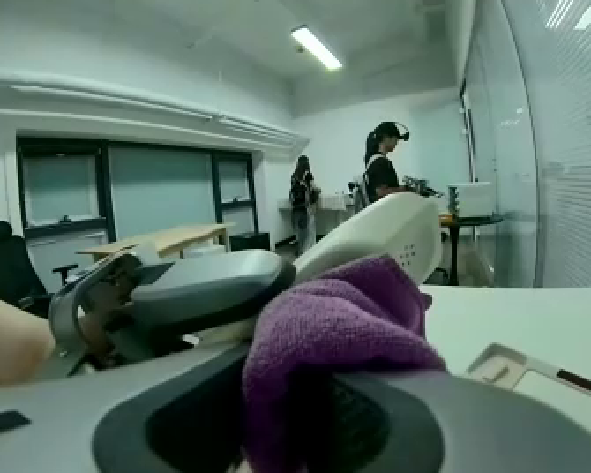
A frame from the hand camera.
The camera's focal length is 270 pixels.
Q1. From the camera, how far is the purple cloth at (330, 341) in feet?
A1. Approximately 0.3 feet.

